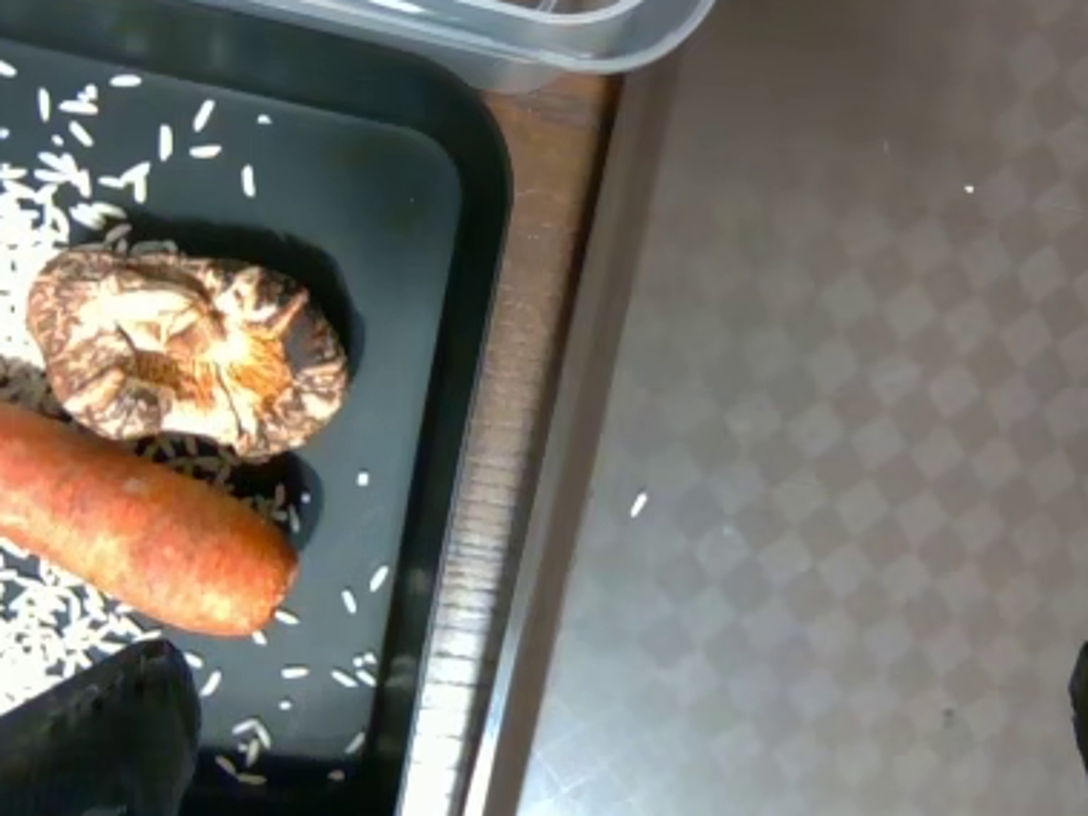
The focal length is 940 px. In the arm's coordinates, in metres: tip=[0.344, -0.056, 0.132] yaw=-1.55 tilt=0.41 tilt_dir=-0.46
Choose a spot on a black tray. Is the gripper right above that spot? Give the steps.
Black tray: at (432, 268)
Where the gripper would land: (522, 440)
Offset right in the picture ≈ -0.021 m
Offset up in the picture ≈ 0.042 m
Picture right, in the arm's axes = (cos(yaw), sin(yaw)) = (cos(-1.55), sin(-1.55)) = (0.021, -1.000)
Picture up, in the arm's axes = (-sin(yaw), cos(yaw)) = (1.000, 0.021)
Move = offset right * picture right + offset up * picture up = -0.021 * (0.021, -1.000) + 0.042 * (1.000, 0.021) = (0.042, 0.022) m
Target = tip + move = (0.344, -0.056) + (0.042, 0.022) = (0.386, -0.034) m
Distance to move = sqrt(0.042^2 + 0.022^2) = 0.047 m
Lined up (within 0.02 m)? 0.047 >= 0.02, so no
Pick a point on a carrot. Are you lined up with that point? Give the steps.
Carrot: at (1, 469)
Where the gripper would land: (522, 440)
Offset right in the picture ≈ -0.107 m
Offset up in the picture ≈ 0.000 m
Picture right, in the arm's axes = (cos(yaw), sin(yaw)) = (cos(-1.55), sin(-1.55)) = (0.021, -1.000)
Picture up, in the arm's axes = (-sin(yaw), cos(yaw)) = (1.000, 0.021)
Move = offset right * picture right + offset up * picture up = -0.107 * (0.021, -1.000) + 0.000 * (1.000, 0.021) = (-0.002, 0.107) m
Target = tip + move = (0.344, -0.056) + (-0.002, 0.107) = (0.342, 0.051) m
Distance to move = sqrt((-0.002)^2 + 0.107^2) = 0.107 m
Lined up (within 0.02 m)? 0.107 >= 0.02, so no
